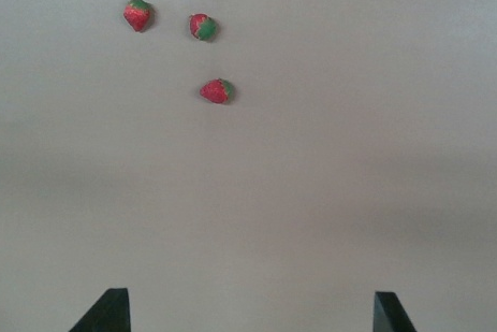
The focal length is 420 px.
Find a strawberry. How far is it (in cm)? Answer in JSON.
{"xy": [137, 11], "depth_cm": 51.6}
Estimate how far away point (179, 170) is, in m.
0.594
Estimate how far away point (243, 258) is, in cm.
62.8
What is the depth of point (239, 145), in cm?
58.4
